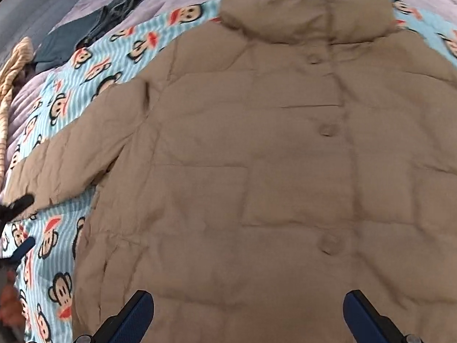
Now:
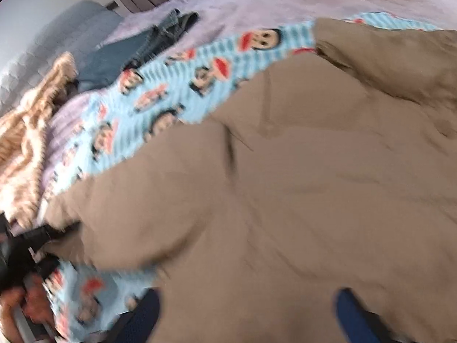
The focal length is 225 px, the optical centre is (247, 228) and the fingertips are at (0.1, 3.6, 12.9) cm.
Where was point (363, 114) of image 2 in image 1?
[241, 58]
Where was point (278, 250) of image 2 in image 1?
[170, 151]
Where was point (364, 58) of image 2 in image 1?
[248, 19]
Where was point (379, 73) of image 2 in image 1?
[258, 28]
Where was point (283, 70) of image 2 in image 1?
[187, 37]
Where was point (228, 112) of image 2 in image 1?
[147, 71]
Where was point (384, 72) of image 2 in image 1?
[261, 27]
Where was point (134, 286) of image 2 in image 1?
[81, 209]
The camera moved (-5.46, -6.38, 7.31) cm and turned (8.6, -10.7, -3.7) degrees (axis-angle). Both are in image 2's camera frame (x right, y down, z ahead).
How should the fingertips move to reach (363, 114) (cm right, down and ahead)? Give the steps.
Same point in image 1: (241, 58)
Lens distortion: too large to triangulate
Depth by eye ≈ 15.6 cm
Right of the camera ≈ 10.0 cm
Down from the camera ≈ -9.8 cm
From the fingertips = (right, down, depth) − fingertips = (10.0, -9.8, 15.6) − (0.1, 3.6, 12.9) = (9.9, -13.4, 2.7) cm
Would the fingertips close on that exact spot? no
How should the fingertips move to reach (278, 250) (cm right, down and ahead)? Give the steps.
Same point in image 1: (170, 151)
Lens distortion: too large to triangulate
Depth by eye ≈ 15.0 cm
Right of the camera = (x − centre x) × depth ÷ focal length = (278 − 247) × 15.0 ÷ 225 = 2.1 cm
Down from the camera = (y − centre y) × depth ÷ focal length = (250 − 228) × 15.0 ÷ 225 = 1.5 cm
From the fingertips = (right, down, depth) − fingertips = (2.1, 1.5, 15.0) − (0.1, 3.6, 12.9) = (2.0, -2.1, 2.1) cm
Would the fingertips close on that exact spot? no
